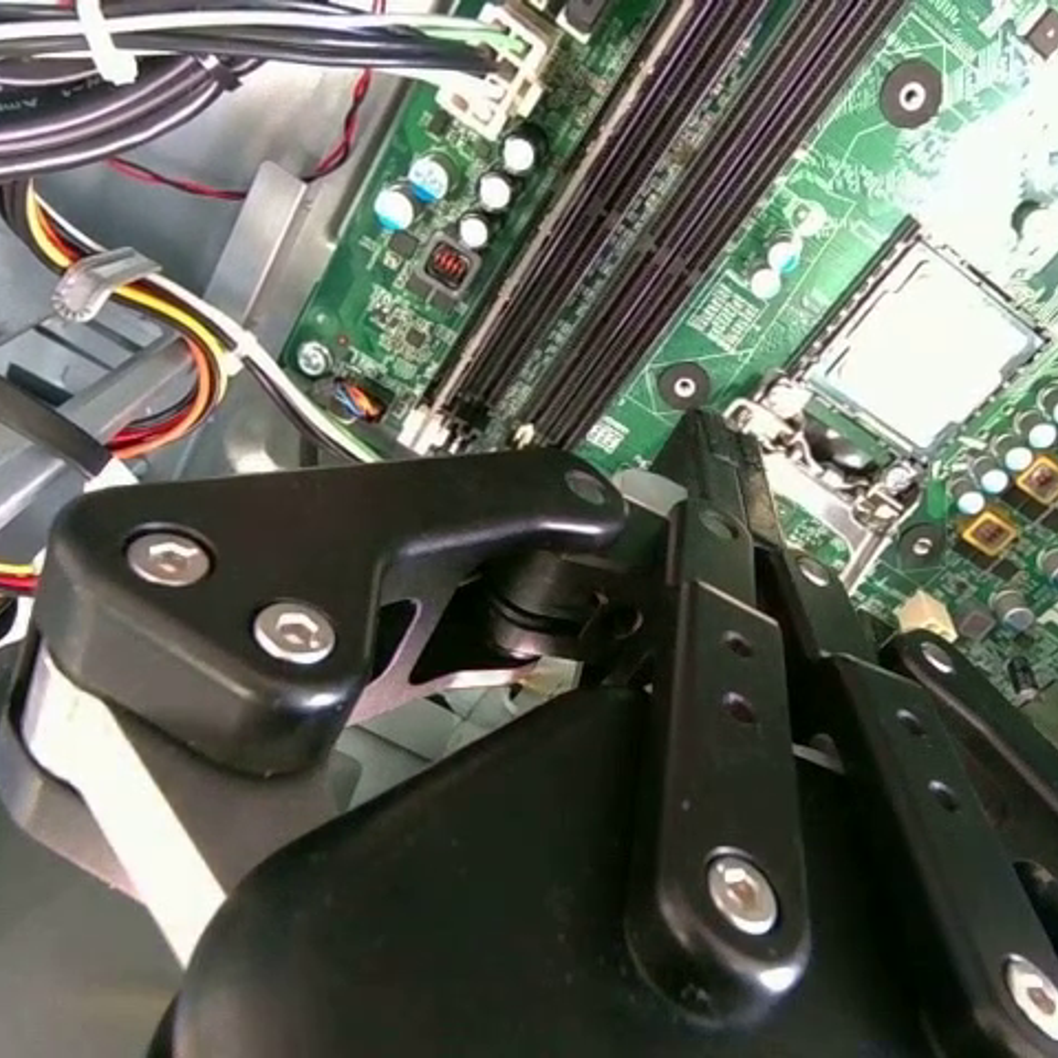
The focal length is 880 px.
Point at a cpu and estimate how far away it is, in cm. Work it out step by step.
Pixel: (926, 344)
Edges: (867, 423), (980, 282)
Size in the image = sqrt((980 - 867)**2 + (423 - 282)**2) = 181 px
True size ~ 3.8 cm
Distance from the camera = focal length * true size / size in the image = 880 * 3.8 / 181 = 18.5 cm
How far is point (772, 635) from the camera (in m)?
0.10
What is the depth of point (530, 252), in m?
0.18
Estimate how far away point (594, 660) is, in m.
0.11
